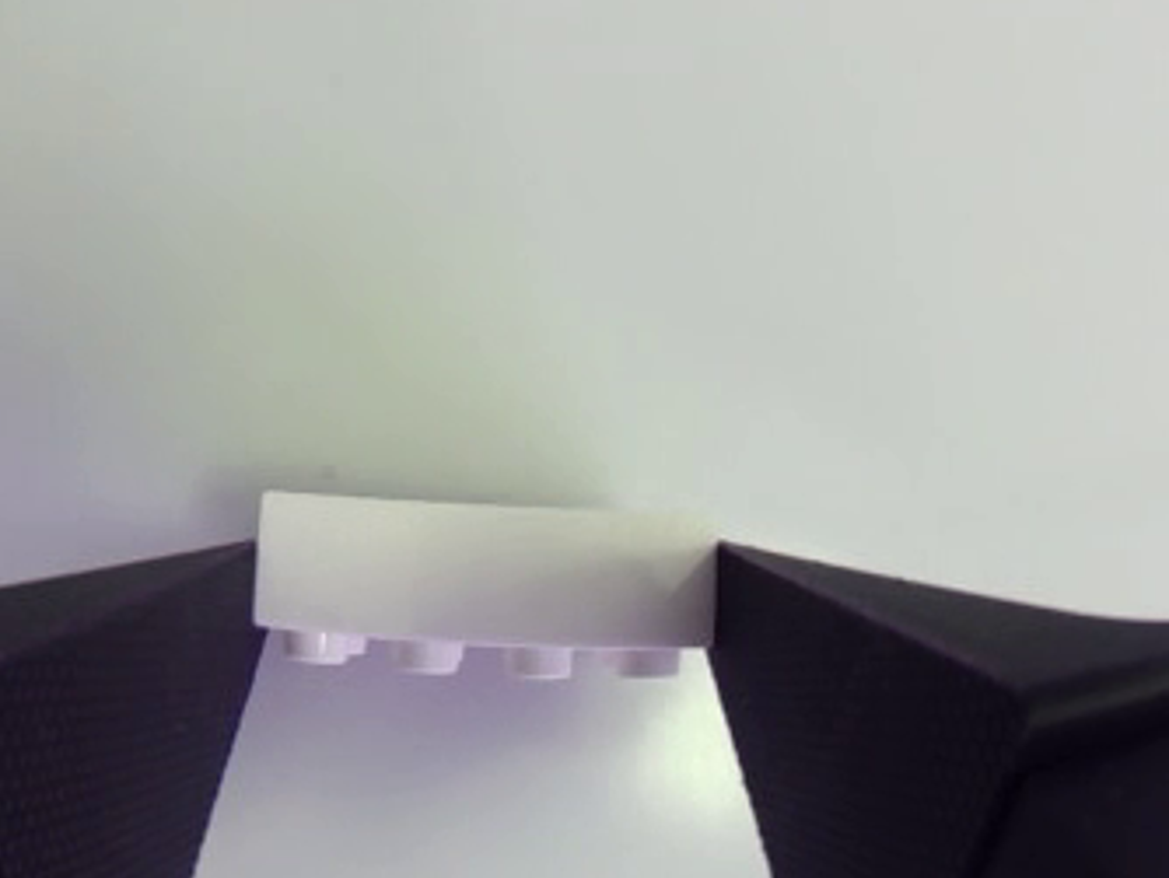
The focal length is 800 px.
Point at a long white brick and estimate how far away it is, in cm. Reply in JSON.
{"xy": [481, 578], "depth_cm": 10.4}
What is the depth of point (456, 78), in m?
0.161
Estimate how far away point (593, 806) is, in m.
0.127
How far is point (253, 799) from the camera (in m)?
0.121
